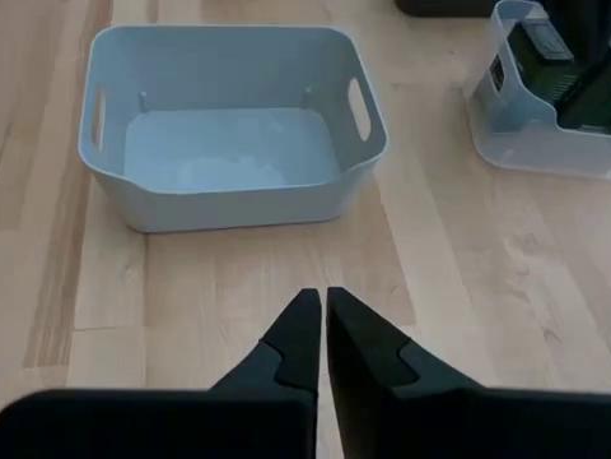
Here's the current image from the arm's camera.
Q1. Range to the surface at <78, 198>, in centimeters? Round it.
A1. 31

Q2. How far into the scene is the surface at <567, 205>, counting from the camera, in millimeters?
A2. 378

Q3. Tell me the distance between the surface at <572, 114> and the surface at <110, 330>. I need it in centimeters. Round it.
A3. 43

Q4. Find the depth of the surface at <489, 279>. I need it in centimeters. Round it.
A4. 33

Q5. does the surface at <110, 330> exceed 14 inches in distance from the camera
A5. nope

